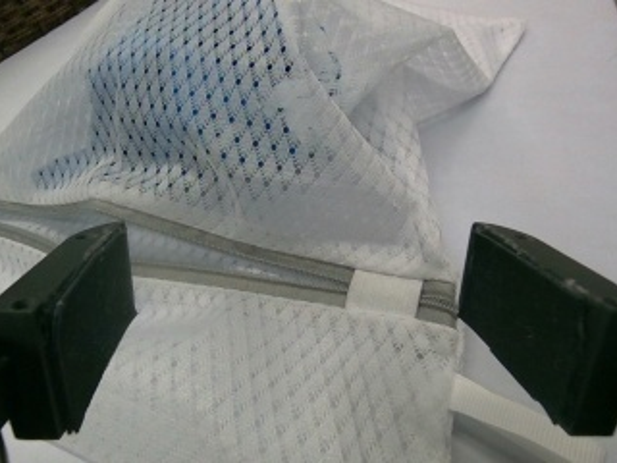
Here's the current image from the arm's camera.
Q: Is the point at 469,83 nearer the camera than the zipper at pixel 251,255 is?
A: No.
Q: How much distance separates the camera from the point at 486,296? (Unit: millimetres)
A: I'd estimate 94mm.
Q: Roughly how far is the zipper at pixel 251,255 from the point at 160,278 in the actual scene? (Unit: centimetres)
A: Estimated: 3.9cm.
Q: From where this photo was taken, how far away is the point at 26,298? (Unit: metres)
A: Roughly 0.064m.
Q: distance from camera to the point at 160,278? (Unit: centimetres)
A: Around 16.7cm.
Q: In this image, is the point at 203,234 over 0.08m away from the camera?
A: Yes.
